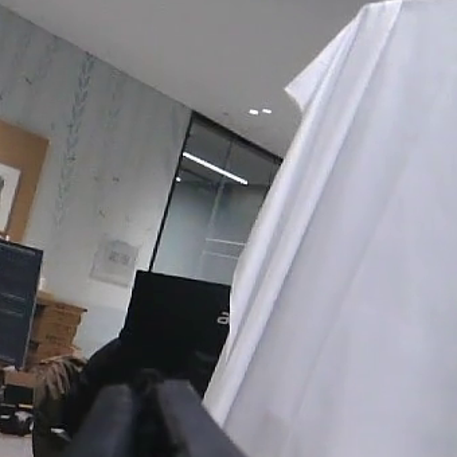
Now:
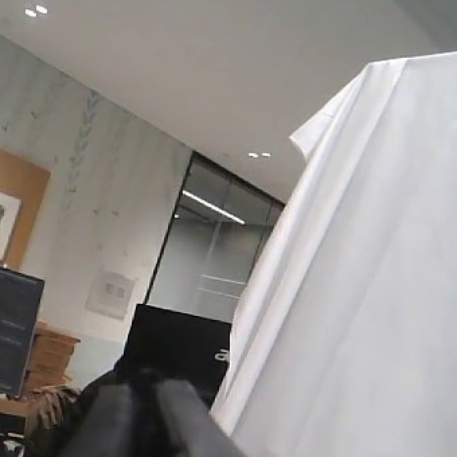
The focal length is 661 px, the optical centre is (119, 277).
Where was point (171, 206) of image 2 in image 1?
[172, 169]
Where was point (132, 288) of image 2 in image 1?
[136, 255]
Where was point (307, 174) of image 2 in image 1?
[303, 126]
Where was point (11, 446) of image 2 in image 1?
[22, 417]
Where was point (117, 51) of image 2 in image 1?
[110, 12]
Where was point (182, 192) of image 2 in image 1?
[182, 155]
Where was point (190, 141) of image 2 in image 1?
[188, 101]
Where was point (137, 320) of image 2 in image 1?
[138, 288]
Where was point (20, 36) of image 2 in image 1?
[10, 2]
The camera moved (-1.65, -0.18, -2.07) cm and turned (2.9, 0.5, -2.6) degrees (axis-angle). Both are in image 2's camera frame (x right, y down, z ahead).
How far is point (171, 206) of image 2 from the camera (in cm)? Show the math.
In image 1: (172, 169)
Lens distortion: small
Corrected for the turn = (172, 169) rotated by (-2.9, -0.5, 2.6) degrees = (170, 206)
Shift in x = 170 − 171 = -1 px, too small to triangulate
Depth ≈ 706.7 cm
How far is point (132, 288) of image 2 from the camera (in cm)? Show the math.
In image 1: (136, 255)
Lens distortion: small
Corrected for the turn = (136, 255) rotated by (-2.9, -0.5, 2.6) degrees = (130, 289)
Shift in x = 130 − 132 = -2 px, too small to triangulate
Depth ≈ 697.1 cm
